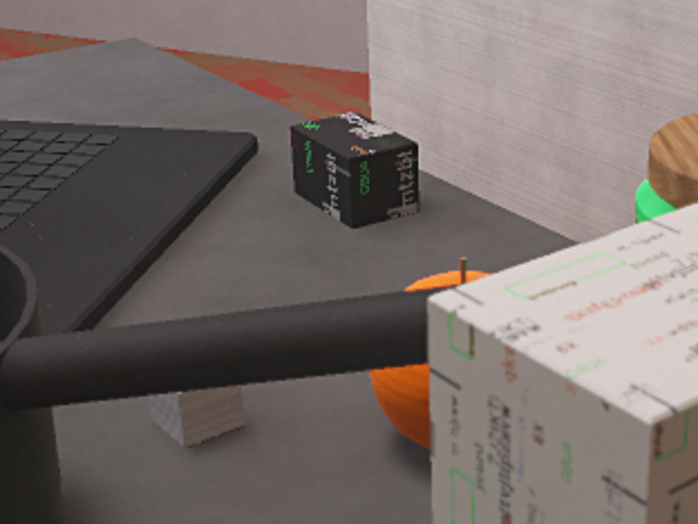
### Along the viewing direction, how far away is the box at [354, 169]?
71.1 cm.

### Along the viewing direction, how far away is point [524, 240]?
70.1 cm.

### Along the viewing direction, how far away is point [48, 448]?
44.7 cm.

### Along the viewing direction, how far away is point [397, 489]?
49.7 cm.

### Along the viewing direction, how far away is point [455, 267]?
67.4 cm.

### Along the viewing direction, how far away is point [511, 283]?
28.6 cm.

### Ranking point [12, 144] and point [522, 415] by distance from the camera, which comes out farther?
Point [12, 144].

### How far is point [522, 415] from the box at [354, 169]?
45.4 cm.

